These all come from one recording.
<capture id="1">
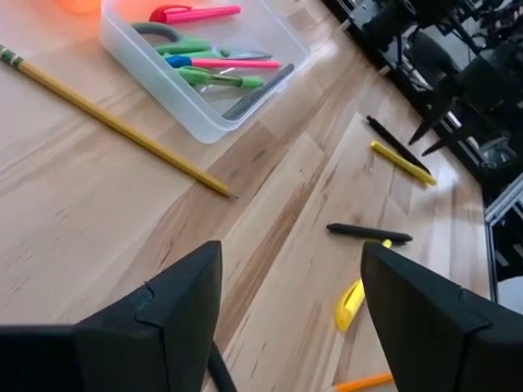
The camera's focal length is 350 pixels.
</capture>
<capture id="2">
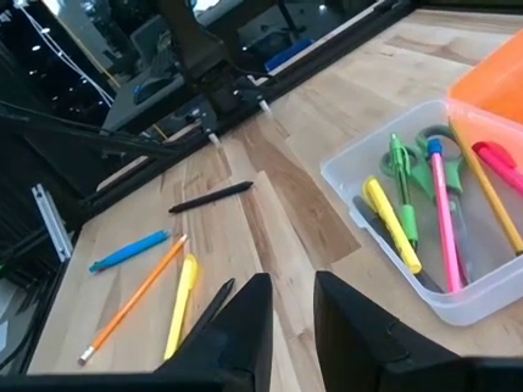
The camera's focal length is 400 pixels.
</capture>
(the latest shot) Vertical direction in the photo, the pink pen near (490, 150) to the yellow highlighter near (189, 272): down.
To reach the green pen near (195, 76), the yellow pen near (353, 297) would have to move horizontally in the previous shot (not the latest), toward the left.
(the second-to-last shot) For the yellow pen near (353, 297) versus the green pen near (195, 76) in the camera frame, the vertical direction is down.
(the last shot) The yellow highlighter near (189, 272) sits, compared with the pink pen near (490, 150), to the left in the photo.
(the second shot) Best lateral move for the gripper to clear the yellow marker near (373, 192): left.
